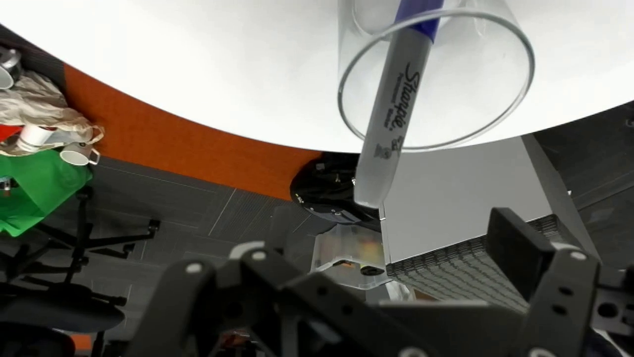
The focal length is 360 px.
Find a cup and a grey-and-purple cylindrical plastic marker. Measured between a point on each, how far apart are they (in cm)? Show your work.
Cup: at (76, 154), depth ≈ 148.0 cm
Grey-and-purple cylindrical plastic marker: at (412, 40), depth ≈ 15.7 cm
Offset in the image plane ≈ 103.2 cm
Depth offset = 148.0 − 15.7 = 132.3 cm
Total distance = √(offset in the image plane² + depth offset²) = √(103.2² + 132.3²) = 167.8 cm
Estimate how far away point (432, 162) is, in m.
1.183
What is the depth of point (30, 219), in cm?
147.8
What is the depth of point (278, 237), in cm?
12.8
